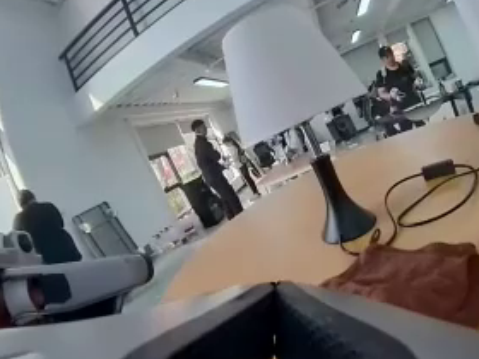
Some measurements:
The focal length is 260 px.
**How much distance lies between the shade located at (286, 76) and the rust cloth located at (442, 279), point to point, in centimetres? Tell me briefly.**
Somewhere around 27.6 centimetres.

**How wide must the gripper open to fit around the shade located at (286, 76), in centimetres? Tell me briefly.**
14.8 centimetres or so.

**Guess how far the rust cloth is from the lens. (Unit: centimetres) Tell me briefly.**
Estimated at 19.4 centimetres.

